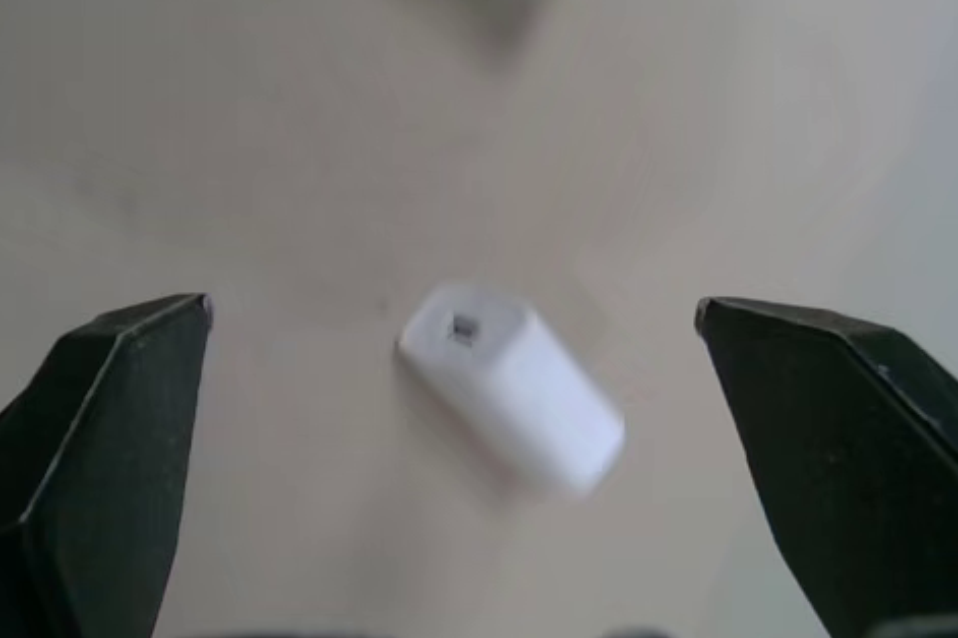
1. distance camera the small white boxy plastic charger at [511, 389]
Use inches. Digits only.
7.4
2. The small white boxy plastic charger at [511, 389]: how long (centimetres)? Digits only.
6.5
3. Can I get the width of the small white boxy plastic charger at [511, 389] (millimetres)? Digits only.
32
